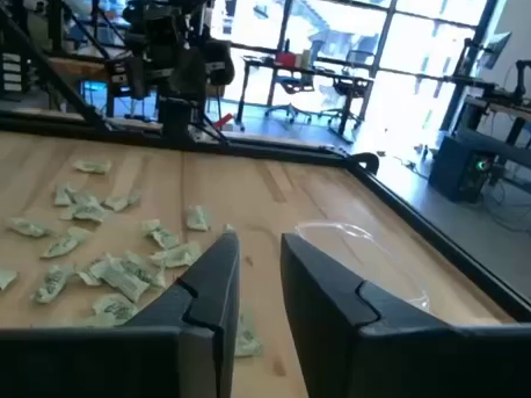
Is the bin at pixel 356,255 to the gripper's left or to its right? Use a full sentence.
Aligning the TCP with the bin at pixel 356,255 requires a shift to the right.
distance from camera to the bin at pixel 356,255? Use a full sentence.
Measured from the camera, the bin at pixel 356,255 is 469 mm away.
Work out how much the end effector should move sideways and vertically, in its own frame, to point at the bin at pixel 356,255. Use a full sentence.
The sideways and vertical offset from the gripper's axis to the bin at pixel 356,255 is 144 mm right and 185 mm down.
